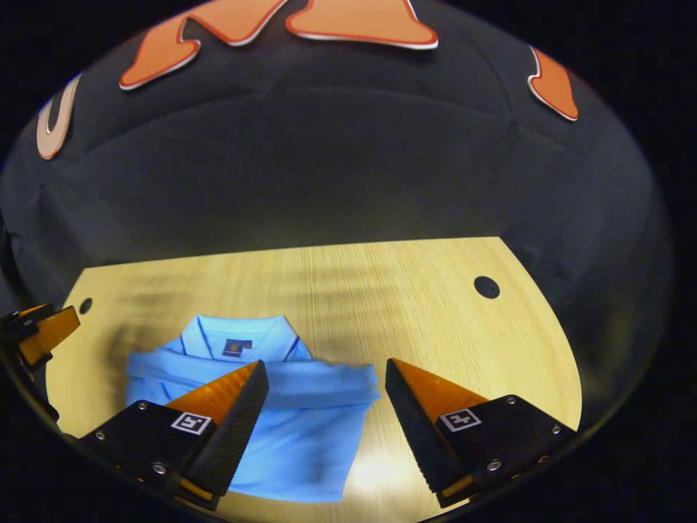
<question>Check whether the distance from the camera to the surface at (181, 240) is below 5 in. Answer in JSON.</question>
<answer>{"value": false}</answer>
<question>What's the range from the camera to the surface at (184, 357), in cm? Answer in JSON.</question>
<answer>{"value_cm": 22.6}</answer>
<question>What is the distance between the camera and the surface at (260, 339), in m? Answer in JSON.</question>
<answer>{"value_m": 0.267}</answer>
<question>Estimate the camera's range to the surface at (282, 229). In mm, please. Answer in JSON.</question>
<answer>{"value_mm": 374}</answer>
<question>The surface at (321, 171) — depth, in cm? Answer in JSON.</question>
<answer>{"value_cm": 28.5}</answer>
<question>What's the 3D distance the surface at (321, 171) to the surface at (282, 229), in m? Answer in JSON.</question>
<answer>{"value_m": 0.139}</answer>
